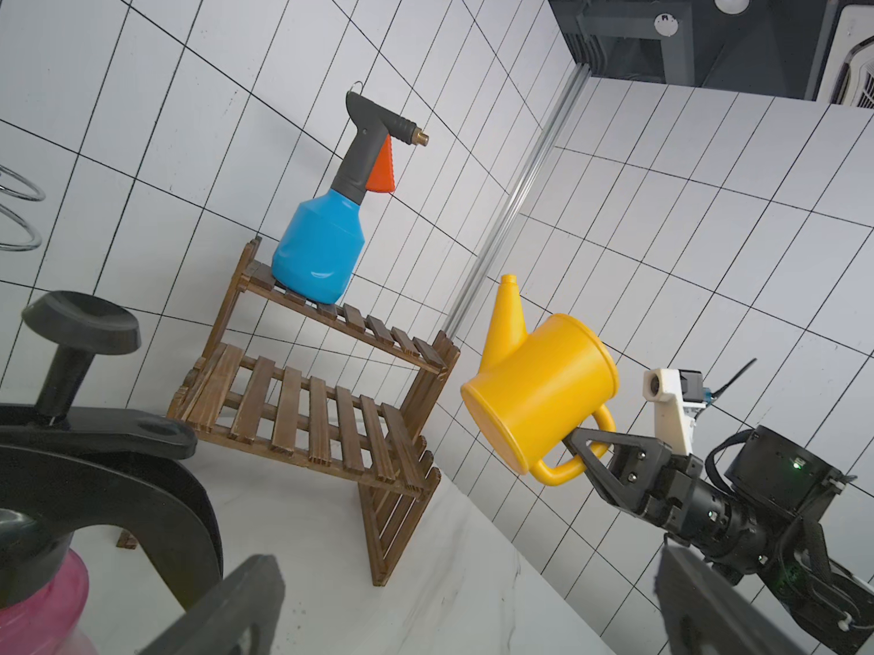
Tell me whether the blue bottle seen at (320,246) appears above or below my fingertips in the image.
above
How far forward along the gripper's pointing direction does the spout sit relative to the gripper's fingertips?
approx. 28.1 centimetres
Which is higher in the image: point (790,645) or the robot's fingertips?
the robot's fingertips
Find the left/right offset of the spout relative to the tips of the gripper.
right 5.7 centimetres
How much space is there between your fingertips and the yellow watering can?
approx. 25.2 centimetres
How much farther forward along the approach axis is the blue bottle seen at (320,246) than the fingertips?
approx. 40.6 centimetres
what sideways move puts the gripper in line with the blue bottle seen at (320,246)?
left 15.6 centimetres
